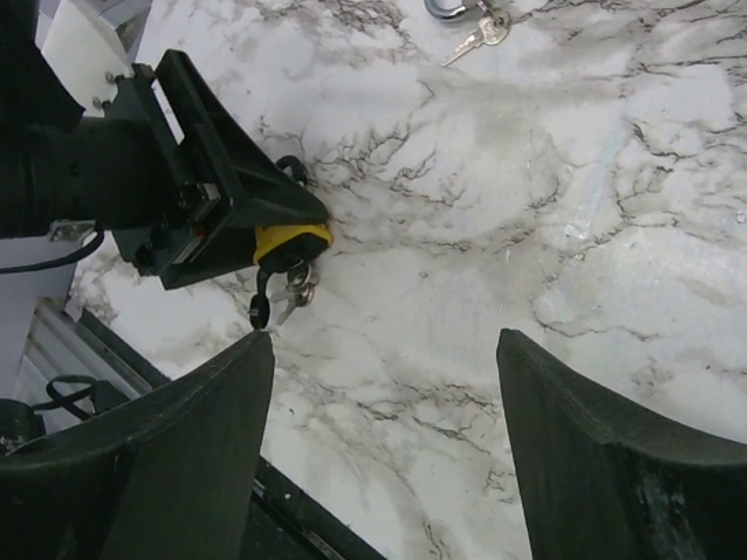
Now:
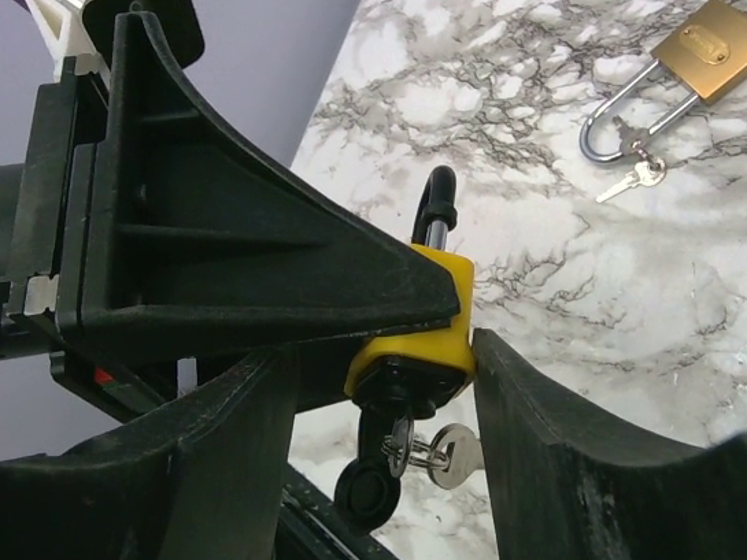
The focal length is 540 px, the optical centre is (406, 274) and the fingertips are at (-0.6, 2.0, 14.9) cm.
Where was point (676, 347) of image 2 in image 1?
[510, 222]
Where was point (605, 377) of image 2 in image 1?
[443, 258]
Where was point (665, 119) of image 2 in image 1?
out of view
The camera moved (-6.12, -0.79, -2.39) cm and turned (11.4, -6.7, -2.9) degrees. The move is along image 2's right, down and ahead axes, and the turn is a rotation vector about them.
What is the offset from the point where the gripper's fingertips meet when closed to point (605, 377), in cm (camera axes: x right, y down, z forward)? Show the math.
In image 1: (443, 258)
Lens distortion: small
With the camera's turn undone = (443, 258) rotated by (-11.4, 6.7, 2.9) degrees = (506, 371)
Parallax in x = 506 - 605 = -99 px
Pixels from centre = 506 - 406 = 100 px
Depth = (focal length · move right - pixels from centre · move ahead) / parallax = (540 · (-6.12) - 100 · (-2.39)) / (-99) = (-3304.8 - (-239)) / (-99) = -3065.8 / (-99) = 31.0 cm
Right of the camera = (x - centre x) · depth / focal length = (605 - 406) · 31.0 / 540 = 11.4 cm
Down from the camera = (y - centre y) · depth / focal length = (377 - 274) · 31.0 / 540 = 5.9 cm
From the fingertips = (right, down, depth) - fingertips = (11.4, 5.9, 31.0) - (-0.6, 2.0, 14.9) = (12.0, 3.9, 16.1) cm
If I closed now, would that point be between the fingertips? no
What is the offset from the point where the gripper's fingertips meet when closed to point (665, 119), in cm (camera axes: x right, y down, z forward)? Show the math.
In image 1: out of view, so can't triangulate
Depth ≈ 32.0 cm
Right of the camera ≈ 15.5 cm
Down from the camera ≈ -9.2 cm
From the fingertips = (right, down, depth) - fingertips = (15.5, -9.2, 32.0) - (-0.6, 2.0, 14.9) = (16.1, -11.2, 17.1) cm
If I closed now, would that point be between the fingertips? no
